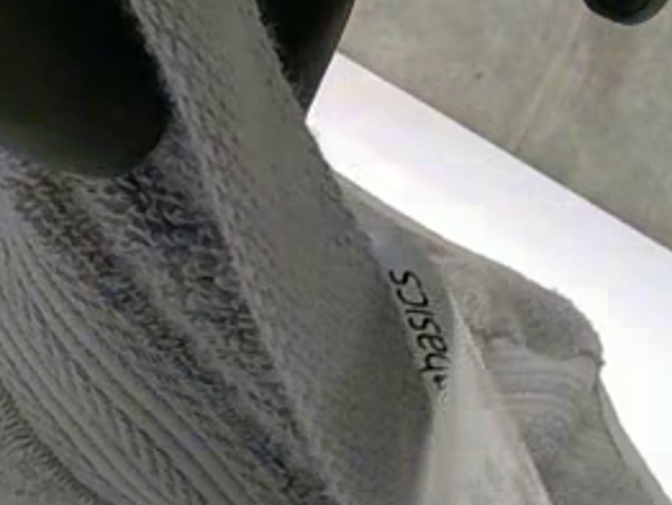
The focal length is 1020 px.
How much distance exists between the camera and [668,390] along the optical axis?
526 millimetres

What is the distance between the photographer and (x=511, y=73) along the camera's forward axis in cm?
75.0

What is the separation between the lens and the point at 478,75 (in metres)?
0.766

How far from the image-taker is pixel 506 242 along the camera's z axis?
0.613 meters

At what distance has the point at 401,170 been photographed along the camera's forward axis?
0.655 meters

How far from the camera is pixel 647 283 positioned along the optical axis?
62.8 cm

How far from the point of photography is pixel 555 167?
736 millimetres

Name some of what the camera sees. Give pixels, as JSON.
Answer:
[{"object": "small white label", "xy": [419, 331]}]
